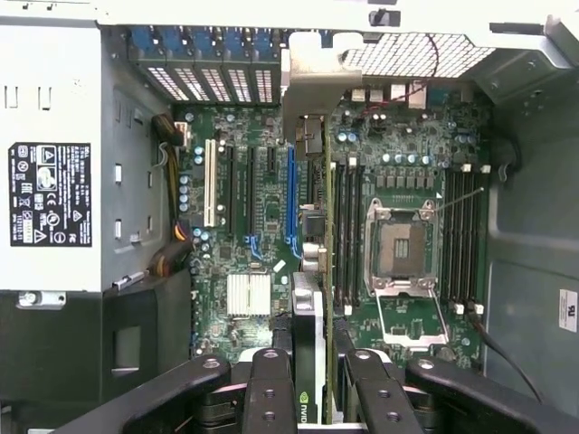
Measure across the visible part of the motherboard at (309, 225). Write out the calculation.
Physical size ≈ 31.1 cm
Endpoints: (184, 223), (484, 228)
Apparent size = √((484 − 184)² + (228 − 223)²) = 300 px
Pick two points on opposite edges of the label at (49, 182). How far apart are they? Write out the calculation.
Physical size ≈ 6.3 cm
Endpoints: (49, 144), (50, 246)
Apparent size = √((50 − 49)² + (246 − 144)²) = 102 px
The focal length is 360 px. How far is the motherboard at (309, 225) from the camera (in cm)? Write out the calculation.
Depth = focal length × physical size / apparent size = 360 × 31.1 / 300 = 37.3 cm
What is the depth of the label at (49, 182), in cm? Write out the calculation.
Depth = focal length × physical size / apparent size = 360 × 6.3 / 102 = 22.2 cm
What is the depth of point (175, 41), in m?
0.24
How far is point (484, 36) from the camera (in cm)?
23.2
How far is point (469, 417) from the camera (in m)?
0.09
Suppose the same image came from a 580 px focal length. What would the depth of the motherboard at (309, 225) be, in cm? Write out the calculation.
Depth = focal length × physical size / apparent size = 580 × 31.1 / 300 = 60.1 cm
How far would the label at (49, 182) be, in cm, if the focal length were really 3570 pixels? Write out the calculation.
Depth = focal length × physical size / apparent size = 3570 × 6.3 / 102 = 220.5 cm
